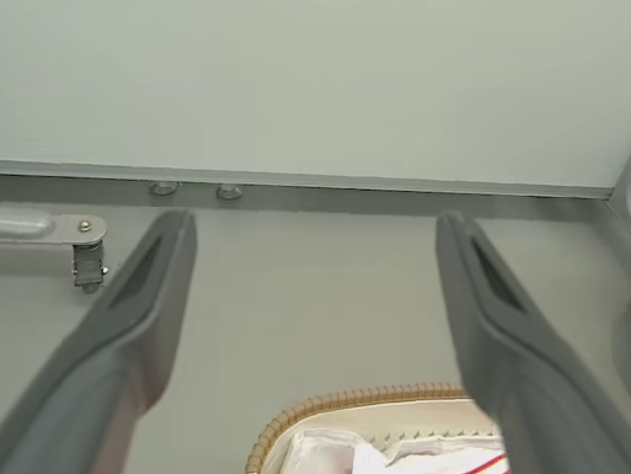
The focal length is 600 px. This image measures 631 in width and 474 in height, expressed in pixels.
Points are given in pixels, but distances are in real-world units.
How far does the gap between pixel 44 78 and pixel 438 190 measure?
1.816 feet

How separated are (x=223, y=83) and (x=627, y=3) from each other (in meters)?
0.510

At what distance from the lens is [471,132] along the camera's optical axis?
833mm

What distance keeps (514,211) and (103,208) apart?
2.100 feet

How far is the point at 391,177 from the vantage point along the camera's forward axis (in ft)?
2.846

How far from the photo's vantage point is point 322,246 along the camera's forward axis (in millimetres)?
862

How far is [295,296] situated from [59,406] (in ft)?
2.321

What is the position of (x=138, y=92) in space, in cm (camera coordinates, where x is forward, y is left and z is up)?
(74.1, 22.0, 18.1)

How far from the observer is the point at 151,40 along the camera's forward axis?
2.302 ft

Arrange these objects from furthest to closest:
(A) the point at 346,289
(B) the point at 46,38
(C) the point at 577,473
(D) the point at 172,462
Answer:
(A) the point at 346,289 > (B) the point at 46,38 > (D) the point at 172,462 > (C) the point at 577,473

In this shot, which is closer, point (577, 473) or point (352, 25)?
point (577, 473)

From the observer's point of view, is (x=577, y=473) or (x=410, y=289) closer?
(x=577, y=473)

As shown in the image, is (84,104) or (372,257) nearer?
(84,104)

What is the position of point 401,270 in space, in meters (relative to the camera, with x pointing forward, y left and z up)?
(0.844, -0.122, -0.046)

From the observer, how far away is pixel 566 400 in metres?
0.078

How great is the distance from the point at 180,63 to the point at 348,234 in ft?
1.126

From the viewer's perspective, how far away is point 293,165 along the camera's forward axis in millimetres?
835

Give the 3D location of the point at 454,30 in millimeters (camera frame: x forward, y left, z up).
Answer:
(736, -171, 254)

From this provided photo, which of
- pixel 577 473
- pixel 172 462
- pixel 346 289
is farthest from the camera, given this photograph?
pixel 346 289

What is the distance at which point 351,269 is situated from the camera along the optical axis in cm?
83.5

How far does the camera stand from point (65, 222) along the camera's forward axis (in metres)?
0.715

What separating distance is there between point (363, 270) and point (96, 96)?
0.417 m

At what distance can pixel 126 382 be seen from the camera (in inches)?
3.27
